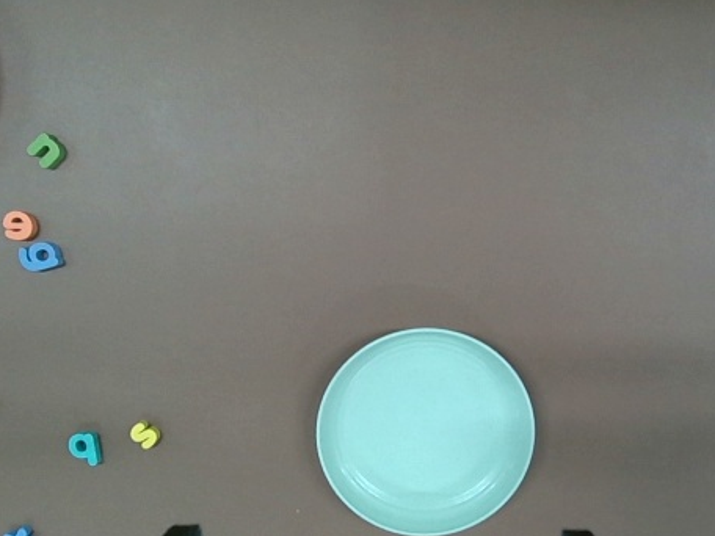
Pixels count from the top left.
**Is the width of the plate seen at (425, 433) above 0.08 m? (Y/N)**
Y.

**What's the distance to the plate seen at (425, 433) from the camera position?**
57.1 cm.

